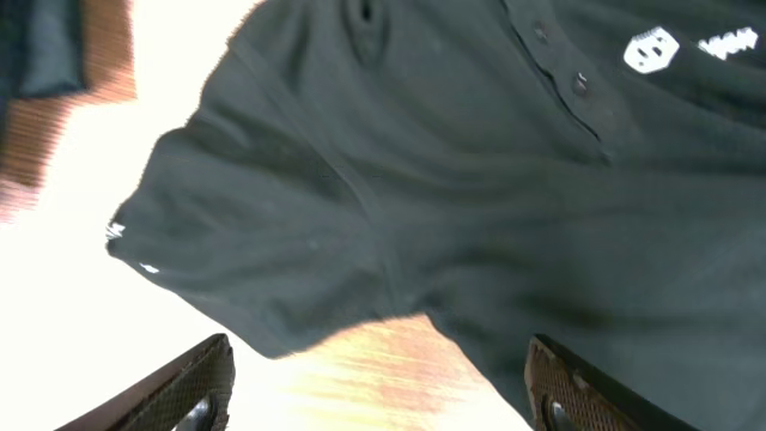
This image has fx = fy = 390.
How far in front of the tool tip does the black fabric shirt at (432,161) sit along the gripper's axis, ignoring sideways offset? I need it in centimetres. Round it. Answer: 15
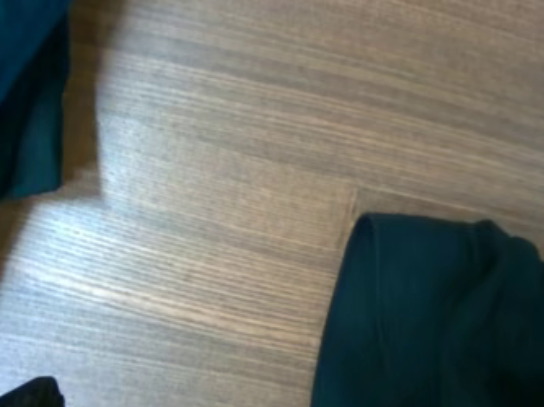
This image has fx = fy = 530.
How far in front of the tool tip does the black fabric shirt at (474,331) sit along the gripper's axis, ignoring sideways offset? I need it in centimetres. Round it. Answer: 17
